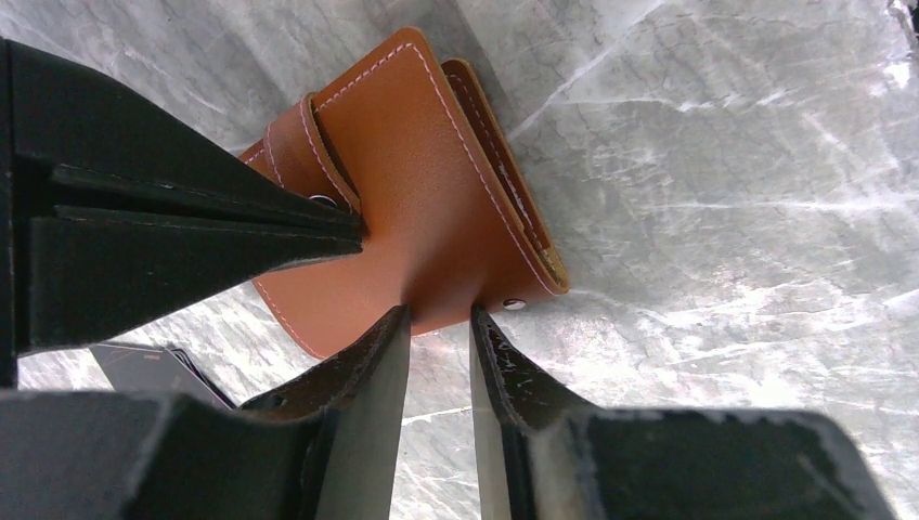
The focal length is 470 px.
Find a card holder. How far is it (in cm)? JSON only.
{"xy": [387, 145], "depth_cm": 12.4}
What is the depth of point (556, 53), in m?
0.113
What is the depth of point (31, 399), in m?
0.034
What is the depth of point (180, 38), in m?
0.156
